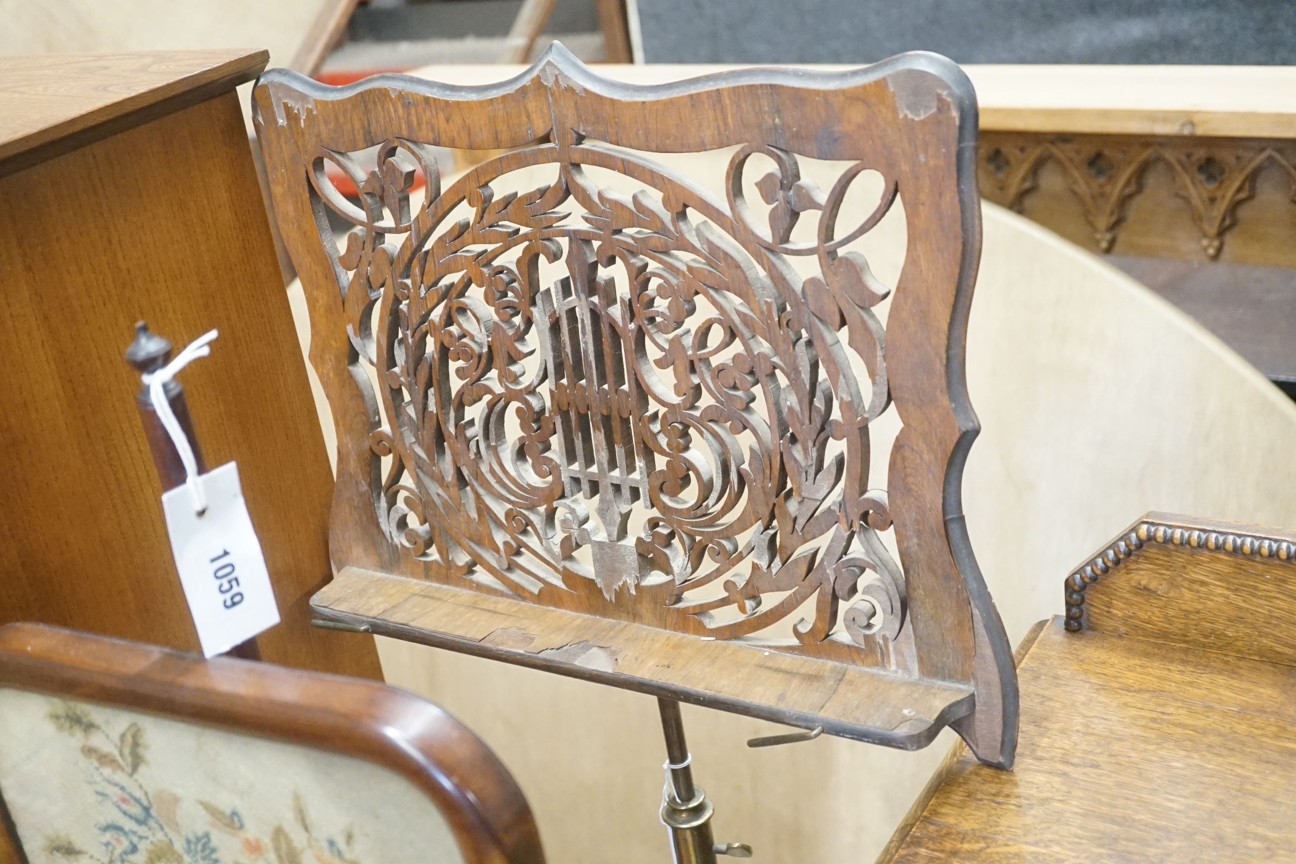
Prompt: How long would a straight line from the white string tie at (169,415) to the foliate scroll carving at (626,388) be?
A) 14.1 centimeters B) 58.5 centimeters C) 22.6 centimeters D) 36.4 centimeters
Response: D)

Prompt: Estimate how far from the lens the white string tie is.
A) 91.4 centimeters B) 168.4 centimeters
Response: A)

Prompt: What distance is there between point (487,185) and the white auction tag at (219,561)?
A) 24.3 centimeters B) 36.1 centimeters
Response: B)

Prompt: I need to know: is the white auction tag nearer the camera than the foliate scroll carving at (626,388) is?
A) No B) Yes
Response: B)

